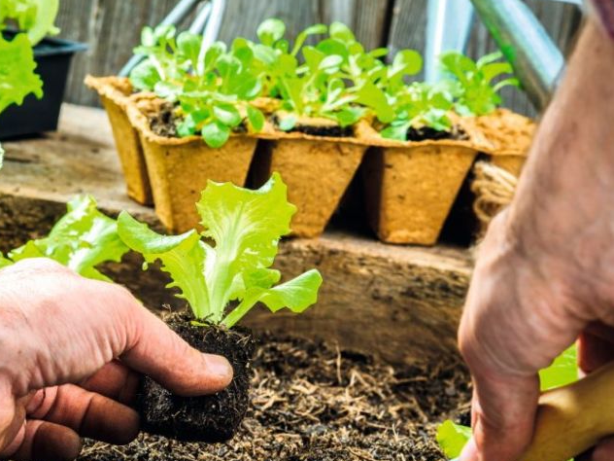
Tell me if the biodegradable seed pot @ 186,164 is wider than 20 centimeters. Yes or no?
No
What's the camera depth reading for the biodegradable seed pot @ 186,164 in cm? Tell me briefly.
About 102.8 centimeters.
